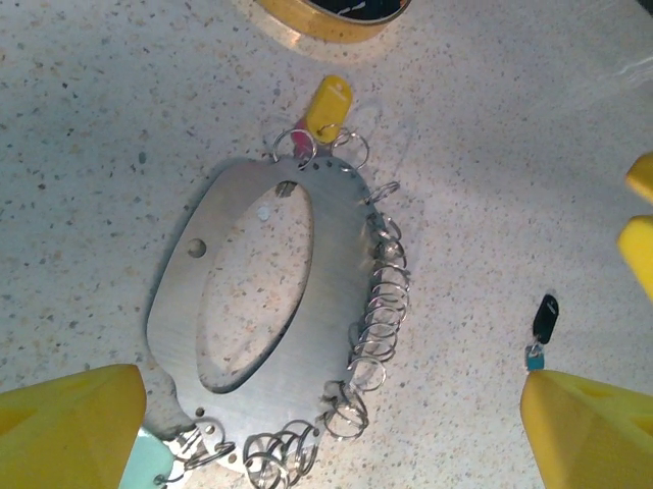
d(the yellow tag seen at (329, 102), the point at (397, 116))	5.8 cm
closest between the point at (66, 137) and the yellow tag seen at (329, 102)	the point at (66, 137)
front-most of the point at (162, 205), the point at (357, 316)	the point at (162, 205)
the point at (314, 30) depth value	23.7 cm
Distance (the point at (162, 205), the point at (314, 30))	14.0 cm
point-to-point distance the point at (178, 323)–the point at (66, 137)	9.3 cm
